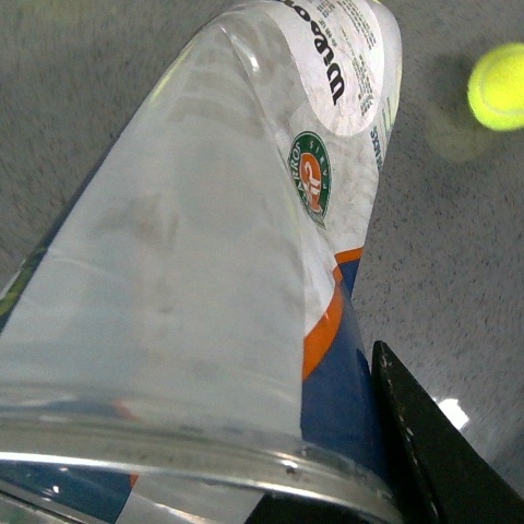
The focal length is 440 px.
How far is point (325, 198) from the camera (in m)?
0.128
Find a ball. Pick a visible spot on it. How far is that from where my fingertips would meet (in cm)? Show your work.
Where the fingertips would meet: at (358, 360), depth ≈ 10.2 cm
Ball: at (509, 93), depth ≈ 35.0 cm
Ahead = object depth − fingertip depth = 35.0 − 10.2 = 24.8 cm
Right of the fingertips ≈ 14.4 cm
Down from the fingertips ≈ -16.3 cm
Distance = √(ahead² + right² + down²) = √(24.8² + 14.4² + (-16.3)²) = 33.0 cm
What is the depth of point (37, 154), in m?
0.286
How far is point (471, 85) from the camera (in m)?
0.367
